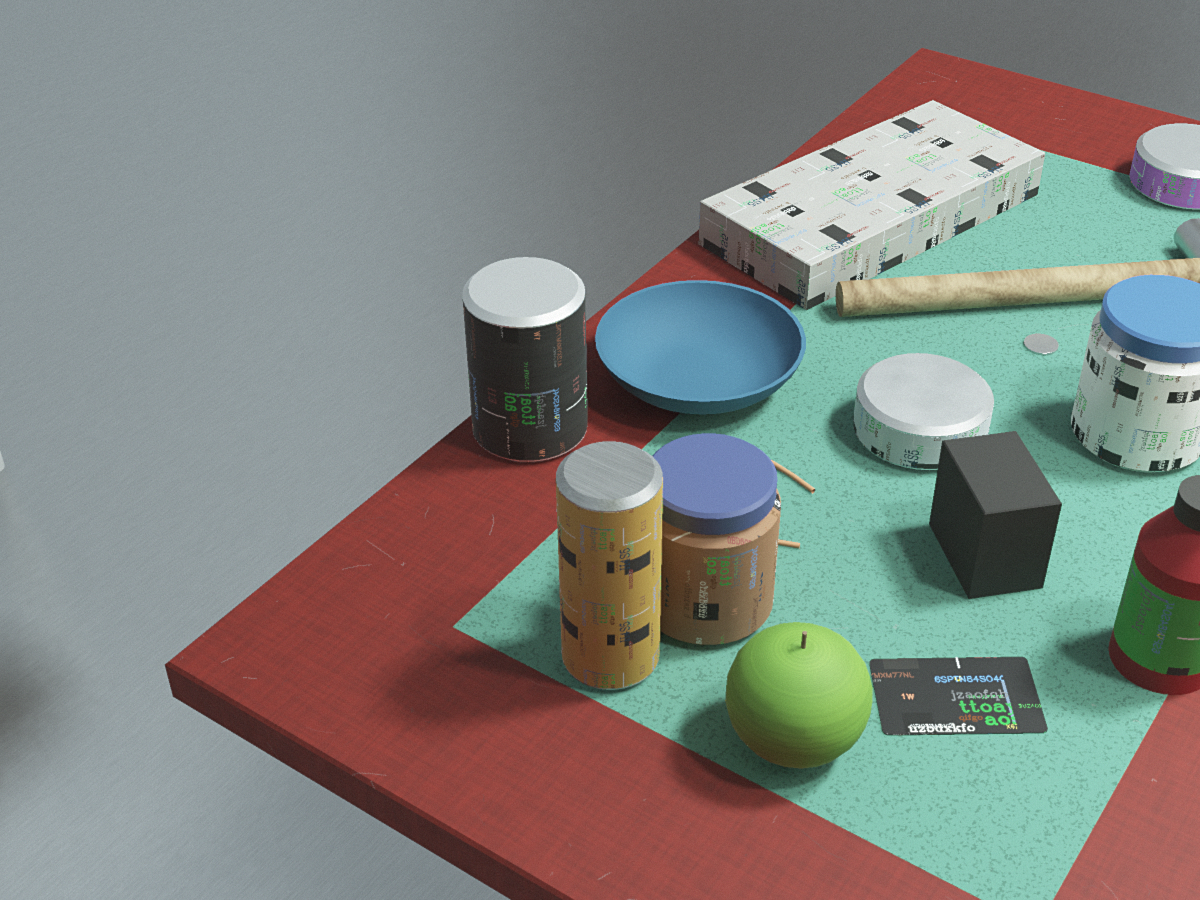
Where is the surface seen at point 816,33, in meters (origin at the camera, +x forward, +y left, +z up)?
(3.133, -0.423, 0.814)

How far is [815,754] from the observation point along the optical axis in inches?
30.79

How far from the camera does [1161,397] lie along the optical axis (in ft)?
3.12

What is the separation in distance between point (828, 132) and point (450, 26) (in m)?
1.98

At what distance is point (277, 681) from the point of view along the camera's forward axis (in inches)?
34.04

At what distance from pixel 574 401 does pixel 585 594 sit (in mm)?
206

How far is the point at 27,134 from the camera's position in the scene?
2.84 meters

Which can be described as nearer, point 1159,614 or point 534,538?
point 1159,614

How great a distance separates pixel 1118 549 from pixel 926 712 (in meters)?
0.18

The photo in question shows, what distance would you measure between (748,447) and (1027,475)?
16.1 centimetres

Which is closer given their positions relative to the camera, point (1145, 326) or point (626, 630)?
point (626, 630)

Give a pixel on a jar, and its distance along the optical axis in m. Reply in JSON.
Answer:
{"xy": [717, 538], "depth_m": 0.830}

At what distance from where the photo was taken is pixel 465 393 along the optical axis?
2.23 metres

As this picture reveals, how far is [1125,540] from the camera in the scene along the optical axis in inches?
37.21

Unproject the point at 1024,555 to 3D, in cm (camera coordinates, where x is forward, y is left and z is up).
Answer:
(89.3, -23.7, -5.9)

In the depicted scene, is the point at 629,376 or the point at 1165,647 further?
the point at 629,376

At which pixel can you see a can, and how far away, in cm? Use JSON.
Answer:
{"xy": [919, 408], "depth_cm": 98.9}

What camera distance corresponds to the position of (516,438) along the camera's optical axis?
990 millimetres

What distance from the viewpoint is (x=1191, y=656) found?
0.83 meters
